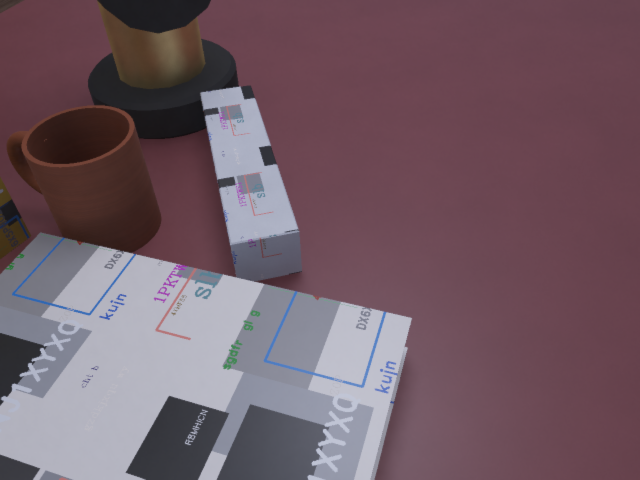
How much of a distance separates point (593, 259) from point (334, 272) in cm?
17.2

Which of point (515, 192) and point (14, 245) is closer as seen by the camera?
point (14, 245)

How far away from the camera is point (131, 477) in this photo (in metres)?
0.253

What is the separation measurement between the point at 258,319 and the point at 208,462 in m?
0.082

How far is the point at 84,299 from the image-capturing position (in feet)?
1.076

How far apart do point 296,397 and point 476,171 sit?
0.830 ft

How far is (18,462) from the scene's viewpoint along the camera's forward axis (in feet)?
0.852

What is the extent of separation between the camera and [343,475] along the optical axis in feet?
0.826

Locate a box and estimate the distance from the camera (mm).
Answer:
[250,187], 382 mm

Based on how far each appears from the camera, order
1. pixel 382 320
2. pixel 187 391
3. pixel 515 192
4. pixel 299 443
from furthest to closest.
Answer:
pixel 515 192 → pixel 382 320 → pixel 187 391 → pixel 299 443

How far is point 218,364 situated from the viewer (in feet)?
0.966

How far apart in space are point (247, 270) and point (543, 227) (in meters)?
0.209

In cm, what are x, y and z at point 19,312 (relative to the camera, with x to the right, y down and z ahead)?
(-16.9, 4.1, 32.2)

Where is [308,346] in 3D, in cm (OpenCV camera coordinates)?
(-0.6, 5.6, 30.1)

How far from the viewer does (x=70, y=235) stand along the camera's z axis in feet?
1.244

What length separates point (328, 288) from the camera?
0.367m

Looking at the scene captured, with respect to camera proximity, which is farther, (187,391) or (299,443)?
(187,391)

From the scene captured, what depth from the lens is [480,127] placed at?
49.3 centimetres
